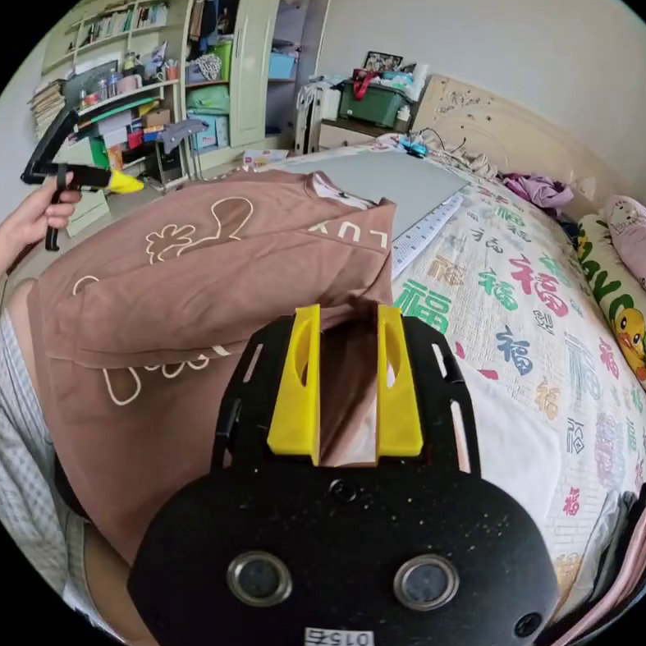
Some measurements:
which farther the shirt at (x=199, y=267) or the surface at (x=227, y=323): The shirt at (x=199, y=267).
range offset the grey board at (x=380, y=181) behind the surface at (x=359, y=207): 0.18 metres.
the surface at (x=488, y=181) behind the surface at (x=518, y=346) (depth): 0.82 metres.
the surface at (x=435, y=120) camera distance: 1.39 metres.
